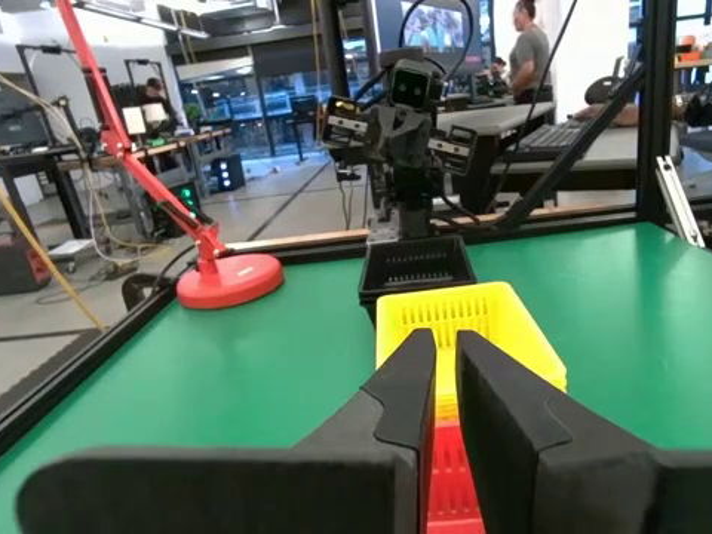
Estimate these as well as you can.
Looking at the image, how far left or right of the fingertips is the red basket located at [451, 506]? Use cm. Right 1.9cm
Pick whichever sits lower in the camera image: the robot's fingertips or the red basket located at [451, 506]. The red basket located at [451, 506]
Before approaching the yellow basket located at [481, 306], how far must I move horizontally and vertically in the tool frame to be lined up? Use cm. Right 6.1cm, down 11.7cm
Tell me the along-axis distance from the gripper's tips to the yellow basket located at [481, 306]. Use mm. Approximately 291mm
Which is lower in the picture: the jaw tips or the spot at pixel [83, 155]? The jaw tips
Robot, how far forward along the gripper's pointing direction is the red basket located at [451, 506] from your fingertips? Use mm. Approximately 112mm
